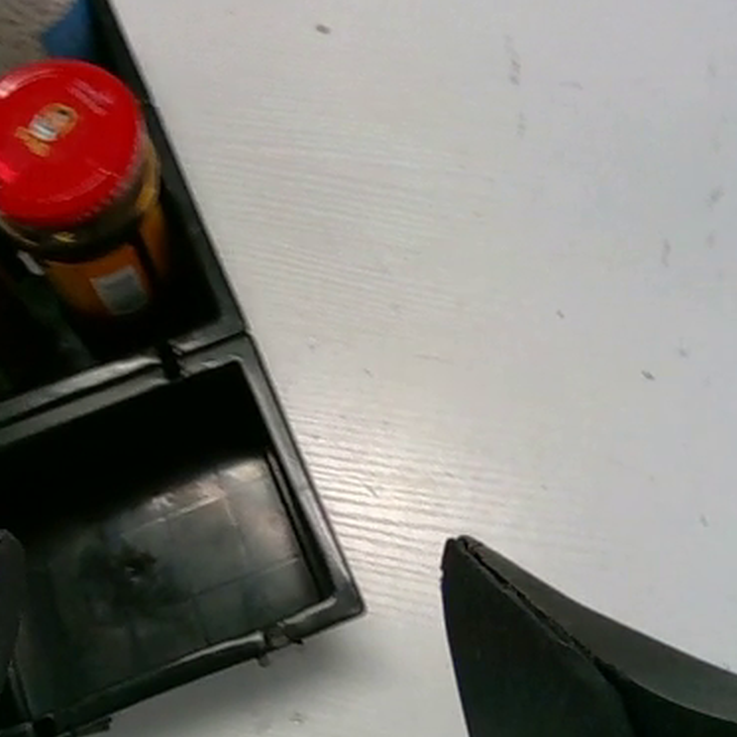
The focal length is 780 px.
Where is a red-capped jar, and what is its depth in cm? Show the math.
Position in the image: (58, 159)
Edge pixels: (20, 242), (144, 125)
Apparent span = sqrt((144 - 20)^2 + (242 - 125)^2) = 170 px
Physical span ≈ 6.2 cm
Depth = focal length * physical span / apparent span = 780 * 6.2 / 170 = 28.4 cm
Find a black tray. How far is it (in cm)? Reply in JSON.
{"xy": [147, 474], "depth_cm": 37.5}
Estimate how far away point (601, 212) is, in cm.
40.1
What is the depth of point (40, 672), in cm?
35.8
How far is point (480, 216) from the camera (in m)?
0.41
